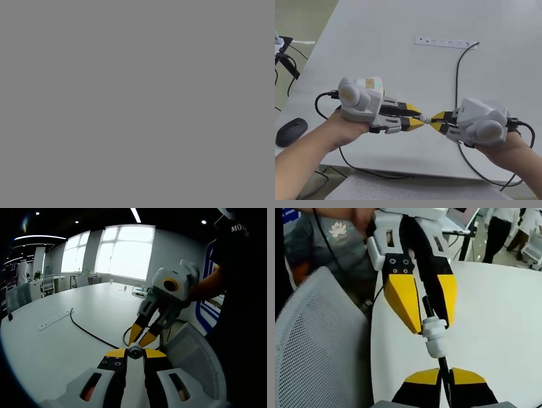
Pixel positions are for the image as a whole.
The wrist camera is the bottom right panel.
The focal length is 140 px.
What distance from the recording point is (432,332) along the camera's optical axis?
0.106 m

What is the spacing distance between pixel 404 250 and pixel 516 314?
434 mm

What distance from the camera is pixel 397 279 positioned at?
0.111 m

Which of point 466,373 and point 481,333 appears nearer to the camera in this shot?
point 466,373

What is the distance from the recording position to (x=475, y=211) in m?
0.412

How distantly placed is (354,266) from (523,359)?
791 mm

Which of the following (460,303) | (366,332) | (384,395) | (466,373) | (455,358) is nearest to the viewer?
(466,373)

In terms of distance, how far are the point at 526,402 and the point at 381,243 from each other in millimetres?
384

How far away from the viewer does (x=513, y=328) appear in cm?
32.7

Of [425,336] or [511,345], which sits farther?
[511,345]

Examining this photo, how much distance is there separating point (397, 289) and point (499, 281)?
21.81 inches

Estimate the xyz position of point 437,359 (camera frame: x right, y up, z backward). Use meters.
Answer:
(0.056, -0.108, -0.279)

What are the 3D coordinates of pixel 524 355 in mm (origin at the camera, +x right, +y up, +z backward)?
(287, -132, -263)

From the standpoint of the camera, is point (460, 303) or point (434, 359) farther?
point (460, 303)

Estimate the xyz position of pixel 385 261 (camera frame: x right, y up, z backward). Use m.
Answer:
(-0.020, 0.039, -0.117)

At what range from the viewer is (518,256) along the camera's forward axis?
2.640 metres

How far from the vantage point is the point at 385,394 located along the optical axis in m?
0.227

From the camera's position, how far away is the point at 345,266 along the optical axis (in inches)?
24.79

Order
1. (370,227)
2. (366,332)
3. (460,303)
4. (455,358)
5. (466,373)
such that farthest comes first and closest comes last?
(460,303) → (366,332) → (455,358) → (370,227) → (466,373)

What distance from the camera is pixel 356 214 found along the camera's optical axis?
0.167 m

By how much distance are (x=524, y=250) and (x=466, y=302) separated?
8.494 feet

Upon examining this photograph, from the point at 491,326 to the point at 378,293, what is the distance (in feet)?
1.084

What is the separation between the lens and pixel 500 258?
8.558 ft
